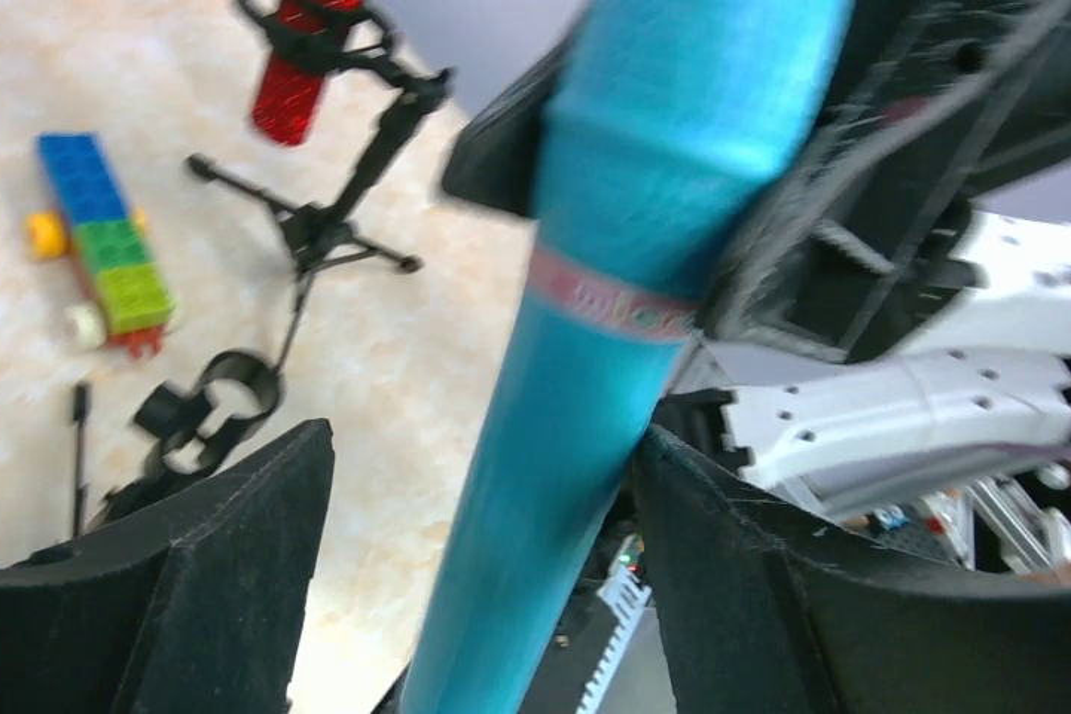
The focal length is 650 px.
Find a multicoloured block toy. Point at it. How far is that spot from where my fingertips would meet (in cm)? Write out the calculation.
Where the fingertips would meet: at (476, 440), depth ≈ 14.9 cm
Multicoloured block toy: at (91, 231), depth ≈ 36.3 cm
Forward = object depth − fingertip depth = 36.3 − 14.9 = 21.4 cm
Right of the fingertips ≈ -21.9 cm
Down from the fingertips ≈ -9.1 cm
Straight-line distance = √(forward² + right² + down²) = √(21.4² + (-21.9)² + (-9.1)²) = 31.9 cm
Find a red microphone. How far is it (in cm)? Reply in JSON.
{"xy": [287, 92], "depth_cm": 39.0}
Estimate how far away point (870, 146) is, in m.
0.110
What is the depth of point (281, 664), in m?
0.115
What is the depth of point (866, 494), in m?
0.743
